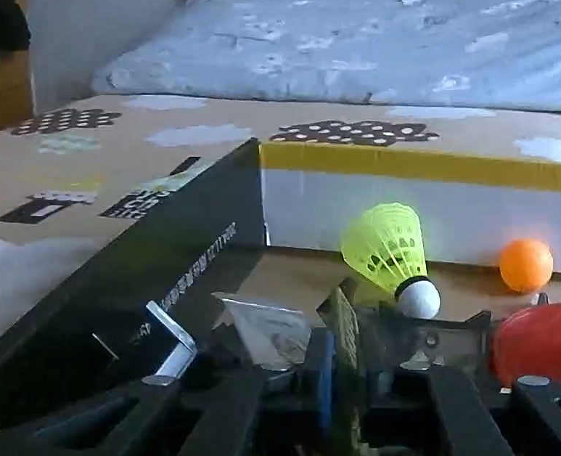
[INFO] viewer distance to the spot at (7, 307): 0.357 m
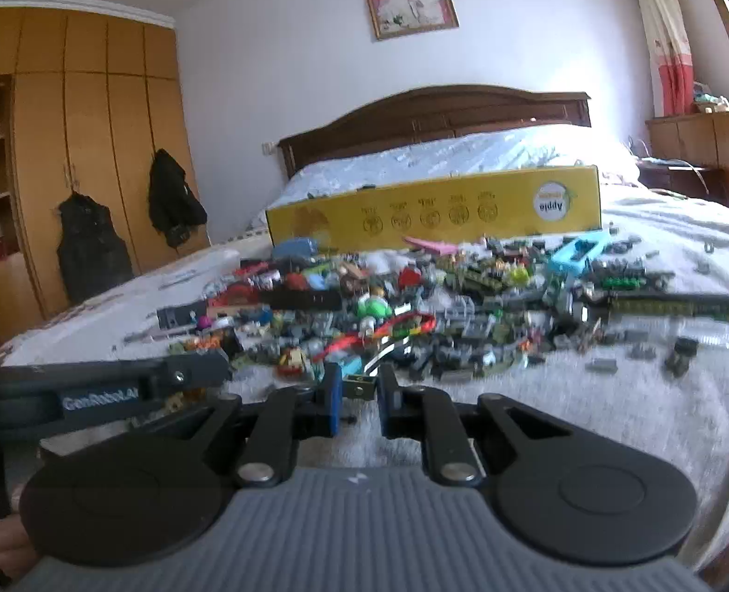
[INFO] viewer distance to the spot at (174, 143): 2.370 m
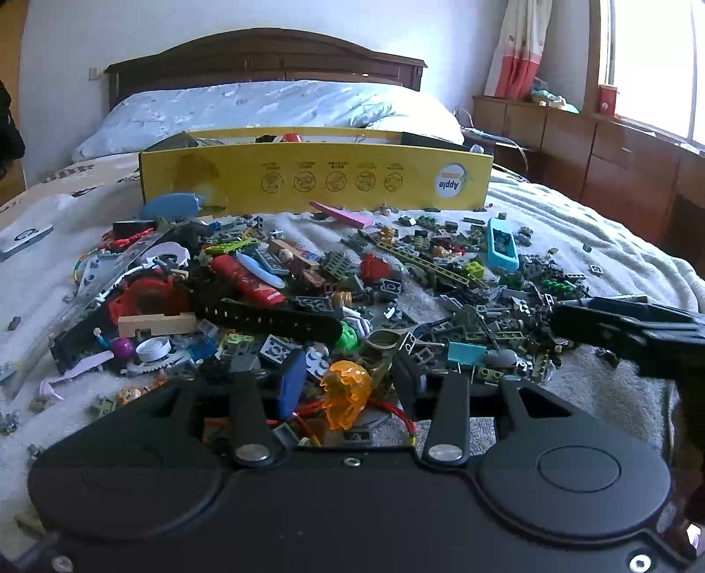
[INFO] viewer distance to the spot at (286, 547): 0.036 m
